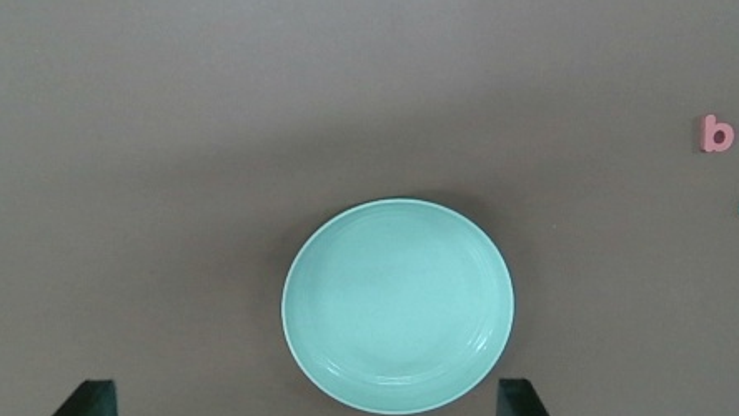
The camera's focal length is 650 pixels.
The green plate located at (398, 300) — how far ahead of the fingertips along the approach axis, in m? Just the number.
0.396
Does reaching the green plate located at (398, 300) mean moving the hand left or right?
right
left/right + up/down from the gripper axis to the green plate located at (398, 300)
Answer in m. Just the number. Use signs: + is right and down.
0.053, 0.105
